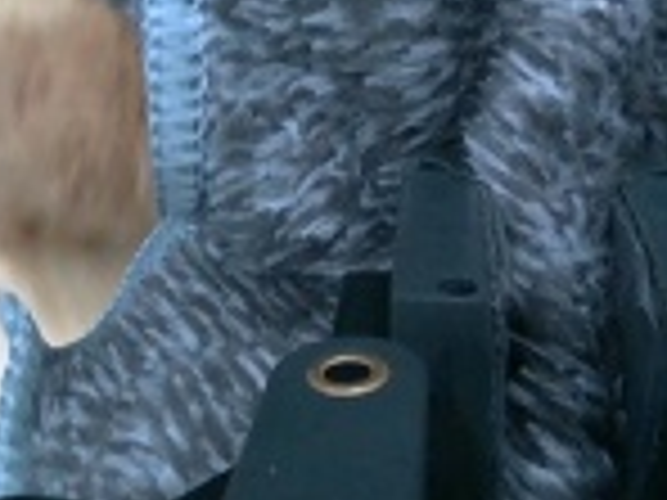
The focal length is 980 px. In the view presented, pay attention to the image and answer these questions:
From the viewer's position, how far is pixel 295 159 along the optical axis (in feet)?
0.36

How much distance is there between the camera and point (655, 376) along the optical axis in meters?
0.08

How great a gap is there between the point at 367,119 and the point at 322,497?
0.05 meters

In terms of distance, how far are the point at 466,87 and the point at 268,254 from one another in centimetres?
3.0

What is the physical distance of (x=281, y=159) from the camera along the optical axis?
0.11 m

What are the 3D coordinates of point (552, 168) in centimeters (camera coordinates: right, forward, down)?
(2.2, 9.4, -0.8)

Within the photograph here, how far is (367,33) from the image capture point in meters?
0.10

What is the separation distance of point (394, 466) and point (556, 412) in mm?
31

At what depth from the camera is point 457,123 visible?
10.5 centimetres

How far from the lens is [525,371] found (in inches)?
3.58

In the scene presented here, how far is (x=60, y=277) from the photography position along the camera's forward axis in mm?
247

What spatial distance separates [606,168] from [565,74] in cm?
1.0

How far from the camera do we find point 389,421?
0.07m

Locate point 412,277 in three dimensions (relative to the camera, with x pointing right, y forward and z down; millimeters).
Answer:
(7, 80, 2)

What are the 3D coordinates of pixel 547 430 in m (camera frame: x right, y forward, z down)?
(0.020, 0.088, 0.016)

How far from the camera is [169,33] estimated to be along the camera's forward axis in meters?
0.11

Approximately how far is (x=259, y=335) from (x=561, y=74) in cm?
4.6
